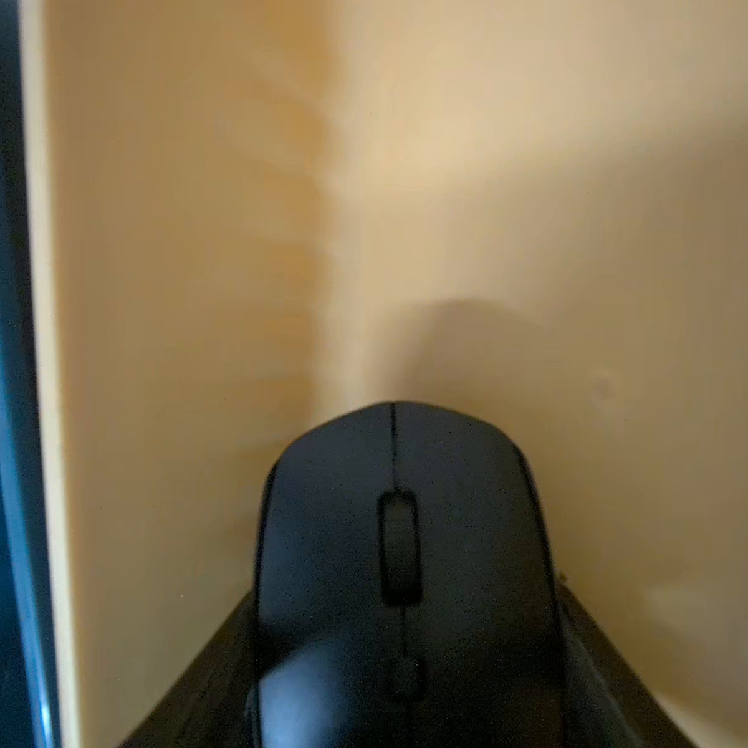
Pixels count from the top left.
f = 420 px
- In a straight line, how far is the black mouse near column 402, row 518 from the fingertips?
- Approximately 1.3 in
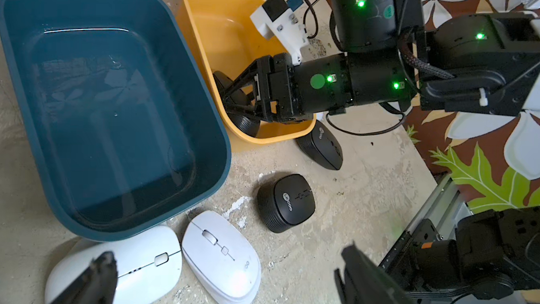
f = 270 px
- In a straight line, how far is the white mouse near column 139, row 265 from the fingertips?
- Approximately 6.8 in
